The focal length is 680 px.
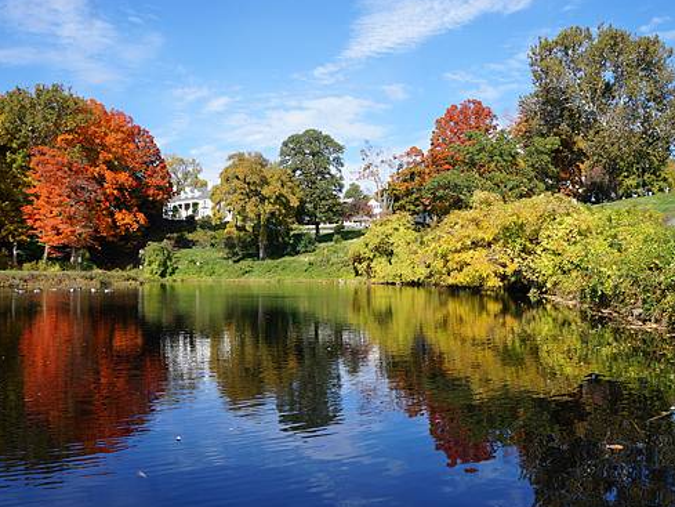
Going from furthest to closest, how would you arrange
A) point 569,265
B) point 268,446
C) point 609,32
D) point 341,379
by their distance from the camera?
point 609,32 > point 569,265 > point 341,379 > point 268,446

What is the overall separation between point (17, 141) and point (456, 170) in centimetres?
3141

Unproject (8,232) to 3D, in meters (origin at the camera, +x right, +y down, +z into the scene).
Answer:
(-22.66, -1.43, 47.38)

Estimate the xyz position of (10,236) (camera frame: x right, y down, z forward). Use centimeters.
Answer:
(-2260, -115, 4748)

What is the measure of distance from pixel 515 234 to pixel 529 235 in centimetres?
70

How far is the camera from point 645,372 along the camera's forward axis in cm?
1209

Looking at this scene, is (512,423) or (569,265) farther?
(569,265)

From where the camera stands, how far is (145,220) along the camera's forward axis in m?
52.1

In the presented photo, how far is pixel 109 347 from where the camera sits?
16203mm

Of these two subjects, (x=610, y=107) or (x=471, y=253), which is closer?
(x=471, y=253)

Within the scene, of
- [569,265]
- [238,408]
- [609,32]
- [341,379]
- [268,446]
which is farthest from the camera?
[609,32]

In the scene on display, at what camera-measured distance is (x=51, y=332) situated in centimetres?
1894

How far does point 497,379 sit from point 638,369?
2742mm

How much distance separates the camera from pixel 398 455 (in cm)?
793

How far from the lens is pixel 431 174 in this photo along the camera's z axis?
177ft

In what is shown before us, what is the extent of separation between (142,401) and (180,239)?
5007cm

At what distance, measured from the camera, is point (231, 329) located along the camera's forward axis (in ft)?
64.7

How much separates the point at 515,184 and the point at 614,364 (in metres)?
30.2

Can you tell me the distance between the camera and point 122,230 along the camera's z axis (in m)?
50.4

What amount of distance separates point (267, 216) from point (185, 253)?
7.89m

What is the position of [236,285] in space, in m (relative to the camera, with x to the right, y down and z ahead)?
(-6.43, 2.03, 43.78)

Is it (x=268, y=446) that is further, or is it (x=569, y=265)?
(x=569, y=265)

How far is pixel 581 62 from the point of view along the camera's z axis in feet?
151
